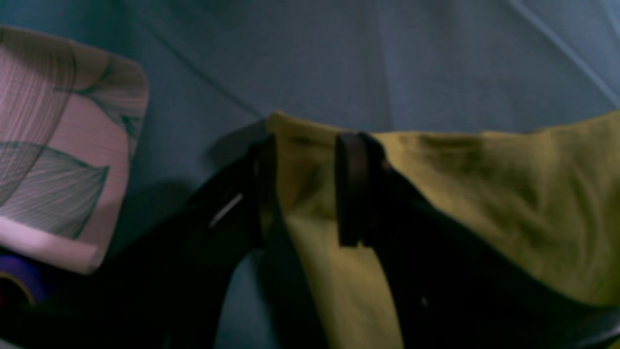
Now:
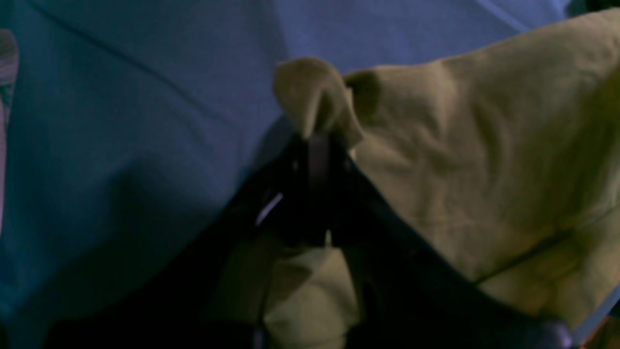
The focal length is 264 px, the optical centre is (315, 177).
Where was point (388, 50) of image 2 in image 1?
[490, 110]
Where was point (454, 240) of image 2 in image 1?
hidden
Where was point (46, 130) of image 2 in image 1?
[160, 160]
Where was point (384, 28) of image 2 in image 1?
[488, 88]
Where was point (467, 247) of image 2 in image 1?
hidden
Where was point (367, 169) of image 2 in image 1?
hidden
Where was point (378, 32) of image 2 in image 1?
[481, 91]
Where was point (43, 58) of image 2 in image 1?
[168, 95]
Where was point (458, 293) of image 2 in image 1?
on the gripper
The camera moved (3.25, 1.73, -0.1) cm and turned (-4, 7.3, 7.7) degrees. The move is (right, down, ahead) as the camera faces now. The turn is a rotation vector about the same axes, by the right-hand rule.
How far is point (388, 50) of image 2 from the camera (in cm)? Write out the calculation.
In image 1: (490, 110)
Lens distortion: small
Without the rotation = (490, 110) rotated by (4, -7.3, -7.7) degrees = (438, 76)
Parallax in x = 438 - 388 = 50 px
Pixels from centre = 438 - 315 = 123 px
Depth = (focal length * move right - pixels from centre * move ahead) / parallax = (264 * 3.25 - 123 * (-0.1)) / 50 = (858 - (-12.3)) / 50 = 870.3 / 50 = 17.4 cm
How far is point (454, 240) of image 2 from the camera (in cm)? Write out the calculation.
In image 1: hidden, so can't triangulate
Depth ~ 18.6 cm
